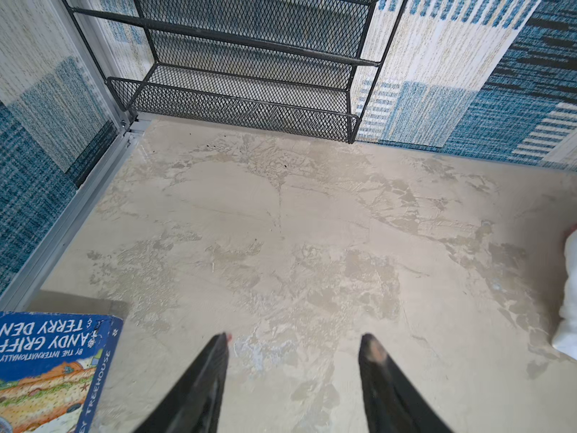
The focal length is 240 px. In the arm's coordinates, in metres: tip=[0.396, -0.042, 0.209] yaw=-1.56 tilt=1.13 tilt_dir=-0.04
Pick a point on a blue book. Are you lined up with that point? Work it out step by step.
Blue book: at (31, 371)
Going straight down, the gripper lands at: (273, 388)
Offset right in the picture ≈ -0.213 m
Offset up in the picture ≈ 0.012 m
Picture right, in the arm's axes = (cos(yaw), sin(yaw)) = (cos(-1.56), sin(-1.56)) = (0.011, -1.000)
Picture up, in the arm's axes = (-sin(yaw), cos(yaw)) = (1.000, 0.011)
Move = offset right × picture right + offset up × picture up = -0.213 × (0.011, -1.000) + 0.012 × (1.000, 0.011) = (0.010, 0.213) m
New position = tip + move = (0.396, -0.042) + (0.010, 0.213) = (0.406, 0.171) m
Length of the move = √(0.010² + 0.213²) = 0.213 m
Lined up (within 0.02 m)? 0.213 ≥ 0.02, so no
